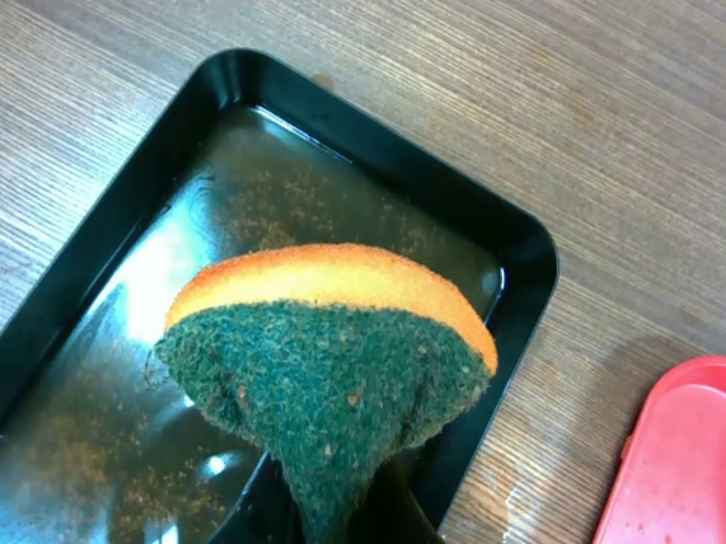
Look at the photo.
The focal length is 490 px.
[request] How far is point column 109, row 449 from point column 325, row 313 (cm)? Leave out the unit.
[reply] 19.8
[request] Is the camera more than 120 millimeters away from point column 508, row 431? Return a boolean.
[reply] True
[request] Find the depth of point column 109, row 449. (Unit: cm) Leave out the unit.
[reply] 21.3
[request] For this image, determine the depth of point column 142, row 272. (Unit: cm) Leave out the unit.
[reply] 23.0
